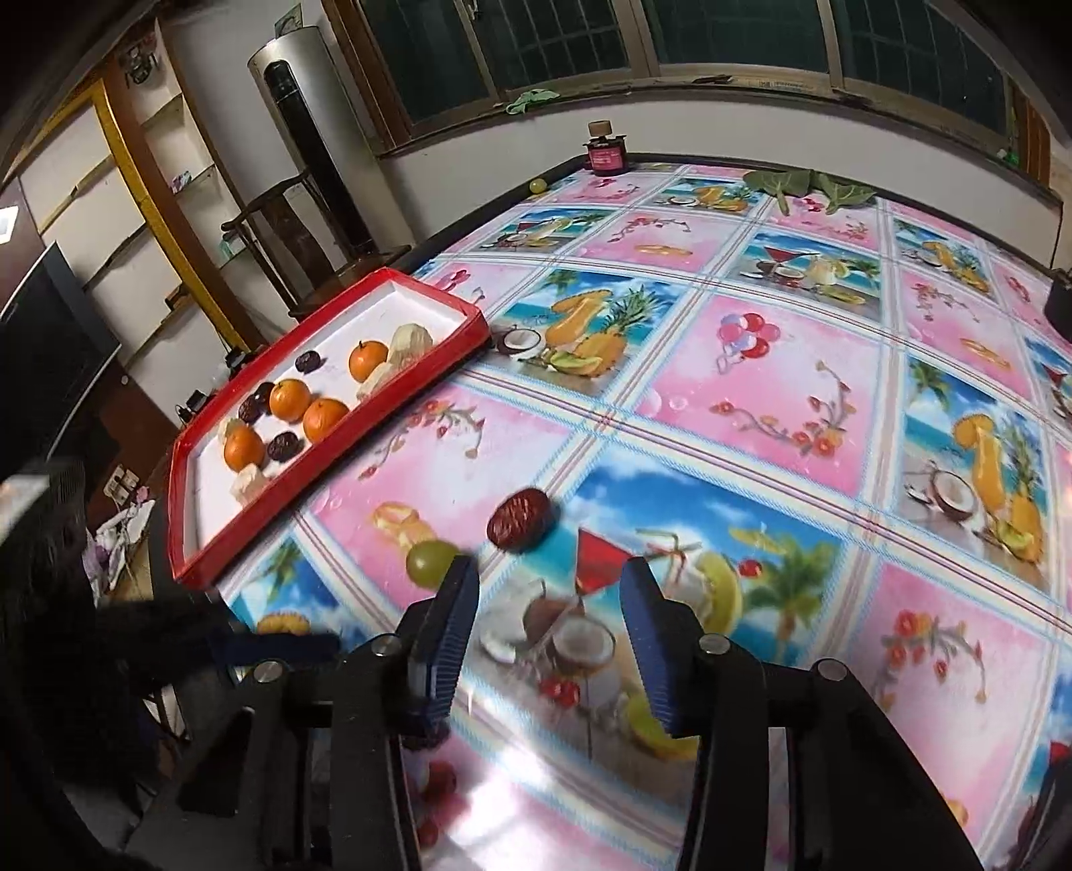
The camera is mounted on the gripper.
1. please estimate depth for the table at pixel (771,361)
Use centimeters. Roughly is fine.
~21 cm.
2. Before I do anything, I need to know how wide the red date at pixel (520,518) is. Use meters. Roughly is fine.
~0.03 m.
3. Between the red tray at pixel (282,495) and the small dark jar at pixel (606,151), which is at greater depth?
The small dark jar.
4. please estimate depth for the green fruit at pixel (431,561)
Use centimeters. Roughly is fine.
~17 cm.
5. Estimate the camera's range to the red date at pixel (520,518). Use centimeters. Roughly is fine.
~18 cm.
